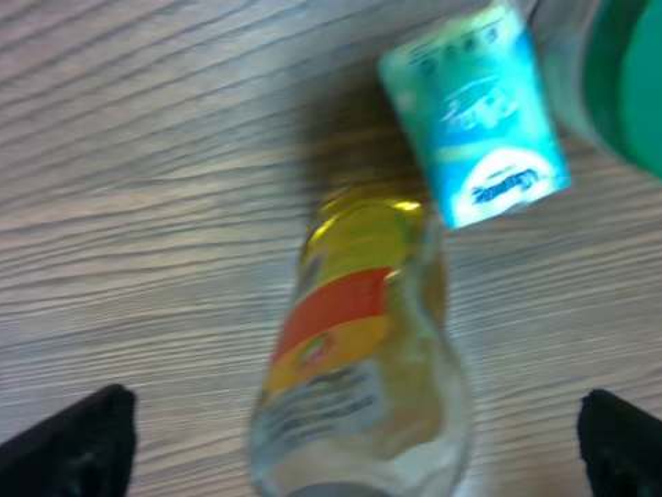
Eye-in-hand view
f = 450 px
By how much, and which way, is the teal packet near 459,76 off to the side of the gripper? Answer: right by 3.2 centimeters
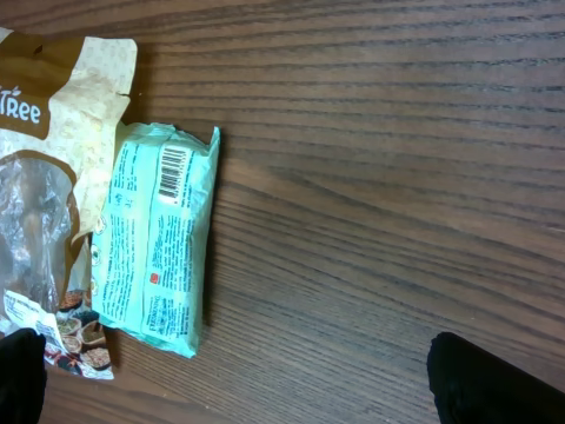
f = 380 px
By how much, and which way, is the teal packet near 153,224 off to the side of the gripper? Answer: left by 5.0 centimeters
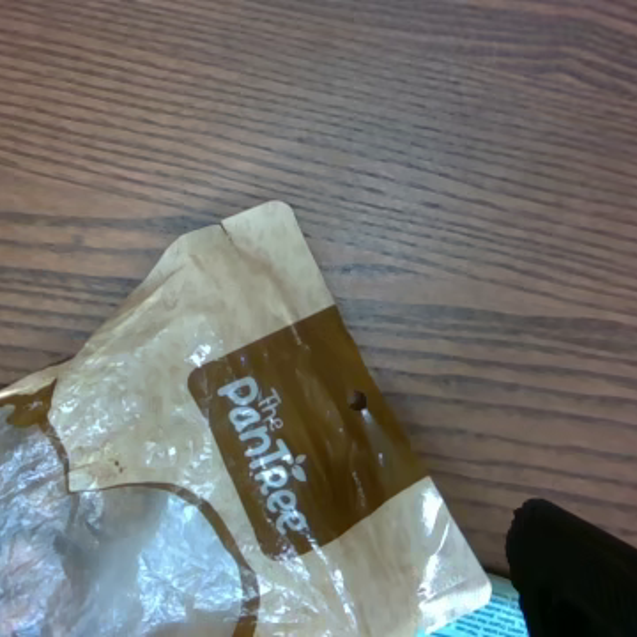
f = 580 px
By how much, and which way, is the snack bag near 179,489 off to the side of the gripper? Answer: left by 1.9 centimeters
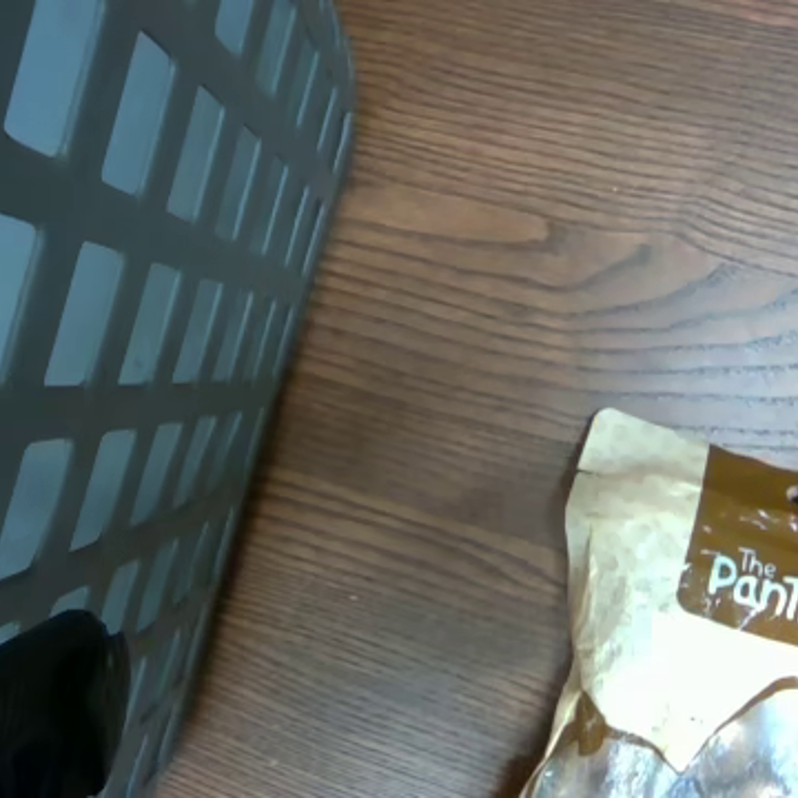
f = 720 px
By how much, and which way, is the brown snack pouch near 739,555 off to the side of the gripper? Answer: right by 9.6 centimeters
